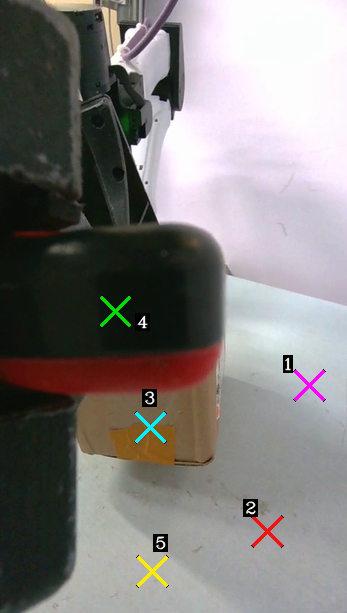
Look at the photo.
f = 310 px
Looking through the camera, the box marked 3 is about 20.2 centimetres away.
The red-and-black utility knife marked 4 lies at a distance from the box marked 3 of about 17.1 centimetres.
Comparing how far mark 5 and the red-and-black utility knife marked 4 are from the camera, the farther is mark 5.
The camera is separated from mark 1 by 36.5 centimetres.
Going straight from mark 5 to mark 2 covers 8.1 centimetres.
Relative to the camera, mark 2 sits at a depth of 21.0 centimetres.
